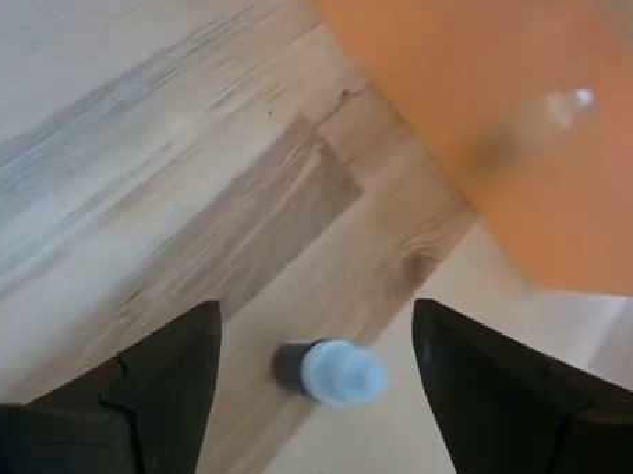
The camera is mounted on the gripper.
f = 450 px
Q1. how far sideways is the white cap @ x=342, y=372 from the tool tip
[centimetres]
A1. 0.7 to the right

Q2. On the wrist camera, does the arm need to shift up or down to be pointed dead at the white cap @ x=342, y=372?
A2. down

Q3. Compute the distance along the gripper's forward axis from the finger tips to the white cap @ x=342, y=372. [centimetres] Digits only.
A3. 0.5

